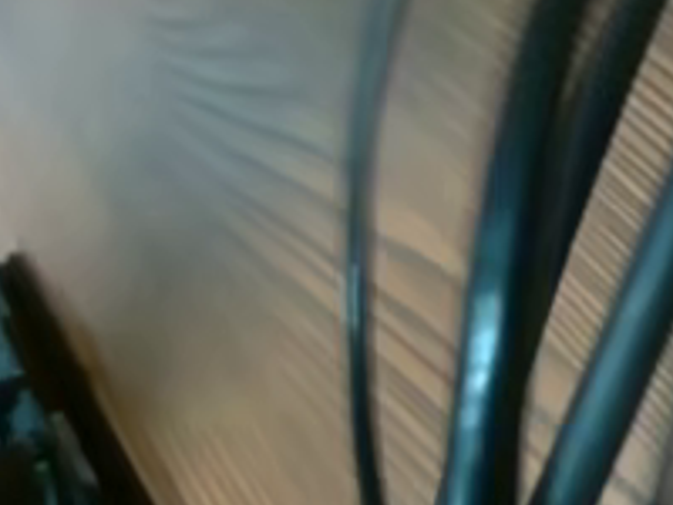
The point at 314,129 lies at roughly three hundred sixty-five millimetres from the camera.
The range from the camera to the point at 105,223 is five hundred six millimetres.
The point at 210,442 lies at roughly four hundred thirty-five millimetres from the camera.
